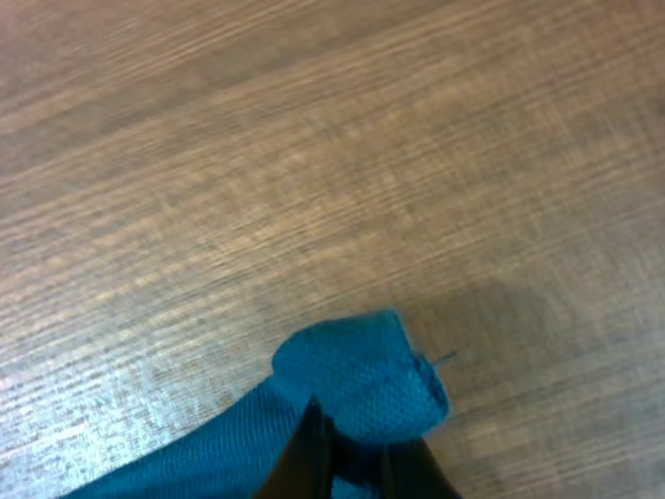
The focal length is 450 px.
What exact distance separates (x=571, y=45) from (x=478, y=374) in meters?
0.085

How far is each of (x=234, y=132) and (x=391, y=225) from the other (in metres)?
0.051

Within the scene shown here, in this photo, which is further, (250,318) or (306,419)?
(250,318)

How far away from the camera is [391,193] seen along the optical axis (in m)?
0.111

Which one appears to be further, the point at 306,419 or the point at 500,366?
the point at 500,366

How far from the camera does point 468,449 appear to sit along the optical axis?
0.096 m

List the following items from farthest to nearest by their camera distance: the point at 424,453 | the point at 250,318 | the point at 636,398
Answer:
the point at 250,318
the point at 636,398
the point at 424,453

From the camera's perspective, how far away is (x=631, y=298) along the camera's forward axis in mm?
94

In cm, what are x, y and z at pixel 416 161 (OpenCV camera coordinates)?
(2.1, -2.2, 11.1)

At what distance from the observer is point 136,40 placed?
13.9 centimetres

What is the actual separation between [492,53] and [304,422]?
99 millimetres

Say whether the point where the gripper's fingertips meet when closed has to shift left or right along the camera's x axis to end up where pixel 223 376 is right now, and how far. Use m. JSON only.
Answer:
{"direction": "left", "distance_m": 0.033}

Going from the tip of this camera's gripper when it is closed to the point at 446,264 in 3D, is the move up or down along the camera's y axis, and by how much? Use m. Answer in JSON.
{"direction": "up", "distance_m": 0.031}

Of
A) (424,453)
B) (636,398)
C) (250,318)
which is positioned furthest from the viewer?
(250,318)

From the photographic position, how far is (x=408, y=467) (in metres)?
0.061

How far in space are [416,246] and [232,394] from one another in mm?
57

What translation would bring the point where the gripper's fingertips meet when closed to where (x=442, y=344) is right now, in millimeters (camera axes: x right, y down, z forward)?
(19, -13, 7)

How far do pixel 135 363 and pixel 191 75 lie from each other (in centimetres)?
8.1

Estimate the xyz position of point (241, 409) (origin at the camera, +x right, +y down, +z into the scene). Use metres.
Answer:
(-0.021, 0.038, 0.109)

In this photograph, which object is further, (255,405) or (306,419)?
(255,405)

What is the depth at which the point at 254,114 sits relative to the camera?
0.125 m

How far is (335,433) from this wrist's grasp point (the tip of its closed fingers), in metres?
0.021

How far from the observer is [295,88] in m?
0.123

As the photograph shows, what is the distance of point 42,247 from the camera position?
0.432ft

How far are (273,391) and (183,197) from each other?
0.187 ft

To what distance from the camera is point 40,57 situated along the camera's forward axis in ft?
0.479

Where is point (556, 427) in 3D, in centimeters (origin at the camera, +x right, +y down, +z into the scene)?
(4.8, 3.8, 9.2)
